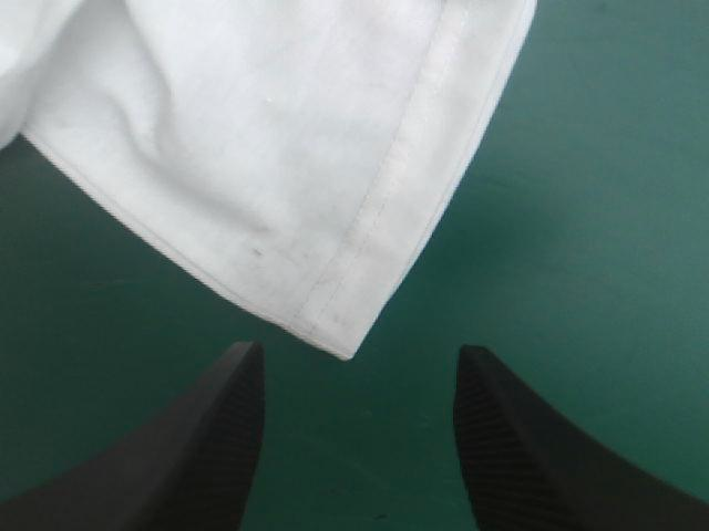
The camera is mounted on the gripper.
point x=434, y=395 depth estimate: 180 millimetres.
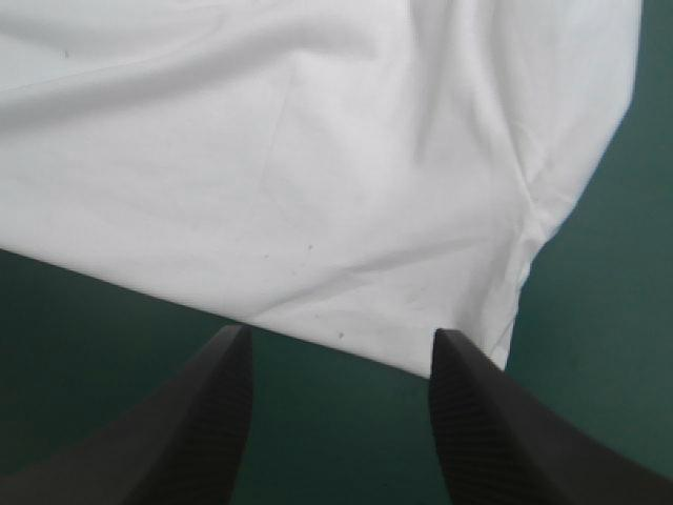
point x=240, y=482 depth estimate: 292 millimetres.
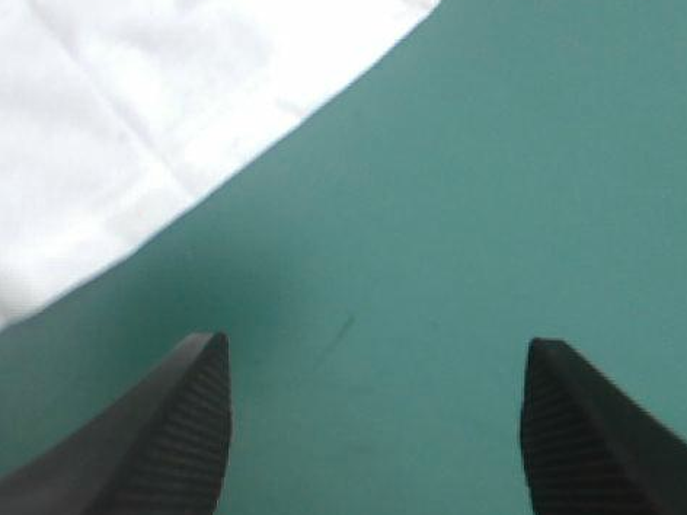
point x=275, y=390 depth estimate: 279 millimetres.
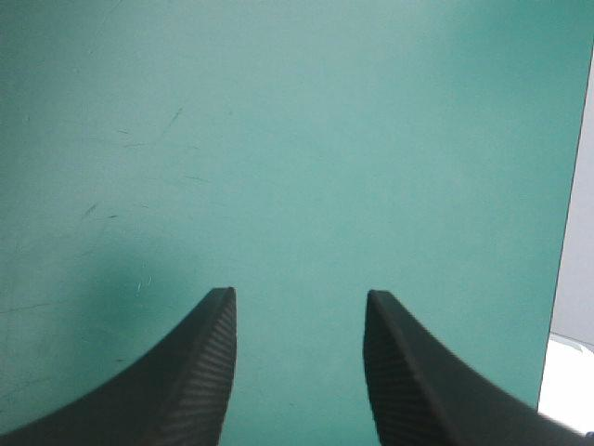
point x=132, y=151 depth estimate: 305 millimetres.
